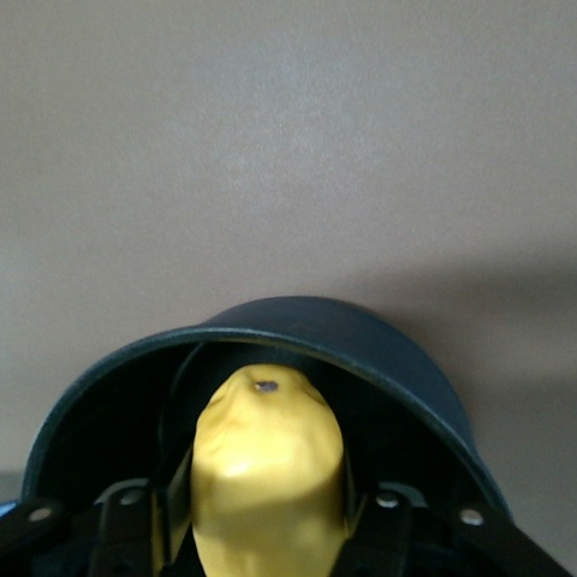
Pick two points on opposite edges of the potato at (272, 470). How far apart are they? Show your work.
Real size ~ 4.3 cm
Opposite edges: (191, 470), (343, 470)
Size in the image = 343 - 191 = 152 px
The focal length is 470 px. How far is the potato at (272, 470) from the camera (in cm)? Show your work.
Distance from the camera = focal length * real size / size in the image = 470 * 4.3 / 152 = 13.3 cm
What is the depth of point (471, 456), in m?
0.130
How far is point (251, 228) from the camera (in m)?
0.222
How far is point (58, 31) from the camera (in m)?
0.230
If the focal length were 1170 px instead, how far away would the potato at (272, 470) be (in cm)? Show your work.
Distance from the camera = focal length * real size / size in the image = 1170 * 4.3 / 152 = 33.1 cm
